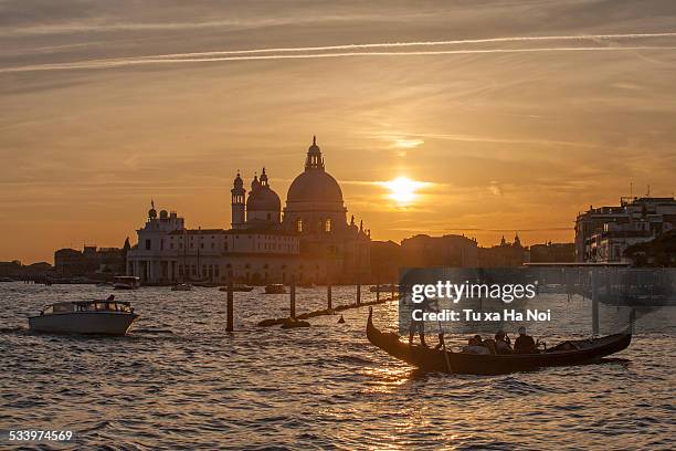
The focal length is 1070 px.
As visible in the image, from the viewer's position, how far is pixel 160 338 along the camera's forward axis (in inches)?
1909

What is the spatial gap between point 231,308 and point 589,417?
2898 cm

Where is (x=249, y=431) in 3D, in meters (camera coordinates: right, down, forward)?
(-1.88, 4.35, 22.66)

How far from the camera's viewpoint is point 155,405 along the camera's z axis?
26453mm

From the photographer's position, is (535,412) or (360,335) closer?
(535,412)

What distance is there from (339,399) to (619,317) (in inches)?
1899

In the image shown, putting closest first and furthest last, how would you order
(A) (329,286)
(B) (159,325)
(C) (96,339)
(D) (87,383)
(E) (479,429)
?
1. (E) (479,429)
2. (D) (87,383)
3. (C) (96,339)
4. (B) (159,325)
5. (A) (329,286)

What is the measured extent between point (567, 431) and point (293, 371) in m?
12.4

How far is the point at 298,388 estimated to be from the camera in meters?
29.3

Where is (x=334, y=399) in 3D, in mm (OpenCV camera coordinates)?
(-98, 4398, 27156)

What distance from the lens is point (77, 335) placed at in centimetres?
4878

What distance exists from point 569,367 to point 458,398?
26.5ft

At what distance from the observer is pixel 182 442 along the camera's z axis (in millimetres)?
21547

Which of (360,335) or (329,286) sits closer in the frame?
(360,335)

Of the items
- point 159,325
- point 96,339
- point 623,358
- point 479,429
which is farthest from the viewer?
point 159,325

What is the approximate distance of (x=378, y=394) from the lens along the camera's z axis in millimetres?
28250

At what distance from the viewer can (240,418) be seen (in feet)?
80.0

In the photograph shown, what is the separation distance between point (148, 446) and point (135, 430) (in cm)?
178

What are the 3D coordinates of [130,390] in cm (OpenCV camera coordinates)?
(-565, 450, 2930)

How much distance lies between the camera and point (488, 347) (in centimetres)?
3297

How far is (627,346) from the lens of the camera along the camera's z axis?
39.7 metres

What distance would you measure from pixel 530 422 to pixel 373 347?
18942 mm

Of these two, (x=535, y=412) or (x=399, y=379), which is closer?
(x=535, y=412)
